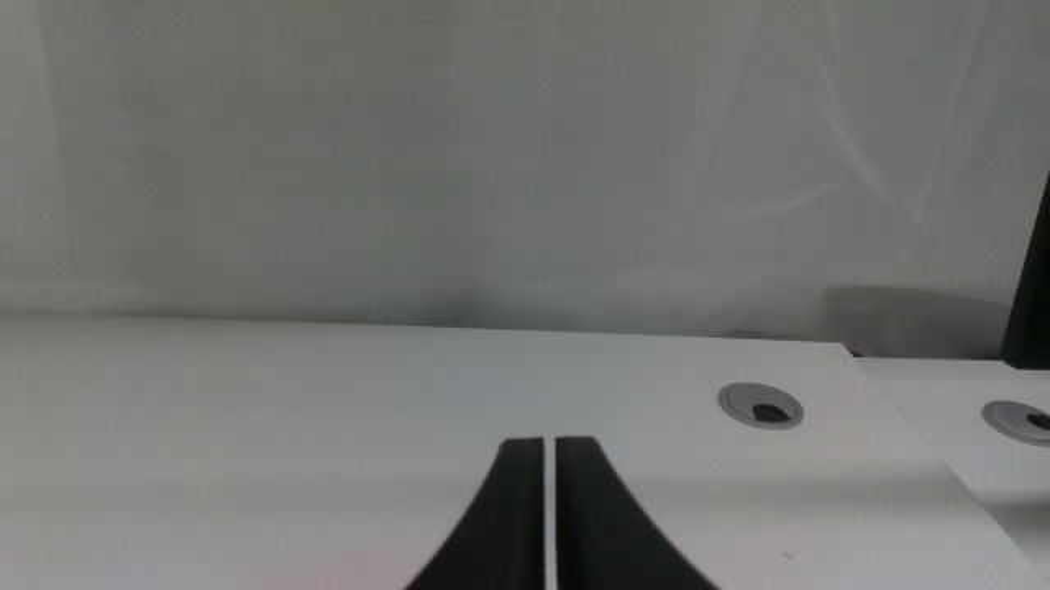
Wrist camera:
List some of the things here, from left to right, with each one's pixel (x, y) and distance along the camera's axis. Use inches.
gray round cable grommet: [757, 405]; 20.6 in
gray round cable grommet: [1022, 423]; 21.9 in
black monitor: [1026, 344]; 16.0 in

